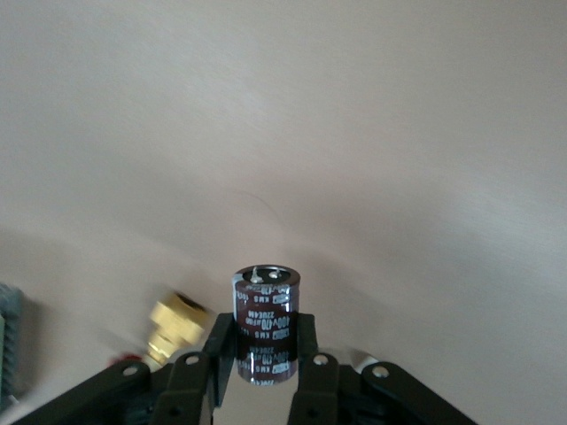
### Is the width of the capacitor @ <263, 306> above 48 mm? Answer yes or no.
no

### Compute the real length of the capacitor @ <263, 306>. I need it in millimetres. A rough figure will do. Reply in plain English.
Measured end to end, the capacitor @ <263, 306> is approximately 52 mm.

### What's the distance to the capacitor @ <263, 306> from the camera position? I need it in millimetres. A rough figure will do. Reply in plain English.
The capacitor @ <263, 306> has a depth from the camera of 141 mm.

